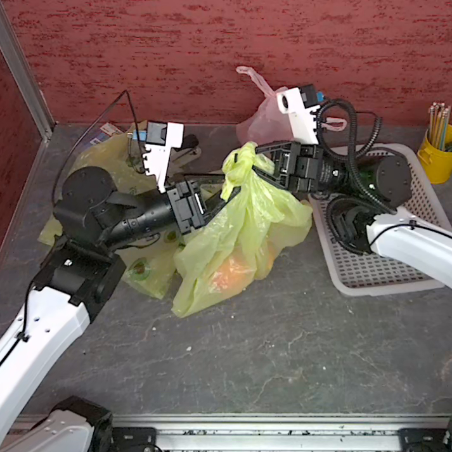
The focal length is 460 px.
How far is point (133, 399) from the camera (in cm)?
81.2
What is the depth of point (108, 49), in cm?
108.0
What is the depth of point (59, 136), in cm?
120.8
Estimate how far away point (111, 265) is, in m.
0.545
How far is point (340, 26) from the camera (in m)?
1.021
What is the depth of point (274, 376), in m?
0.838
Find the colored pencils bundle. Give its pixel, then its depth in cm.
(439, 113), 102.4 cm
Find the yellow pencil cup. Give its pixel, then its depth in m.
(442, 166), 1.071 m
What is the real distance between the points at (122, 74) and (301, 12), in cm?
46.3
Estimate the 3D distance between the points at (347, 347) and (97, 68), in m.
0.843
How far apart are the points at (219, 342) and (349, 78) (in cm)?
68.3
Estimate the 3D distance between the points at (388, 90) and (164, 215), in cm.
78.7
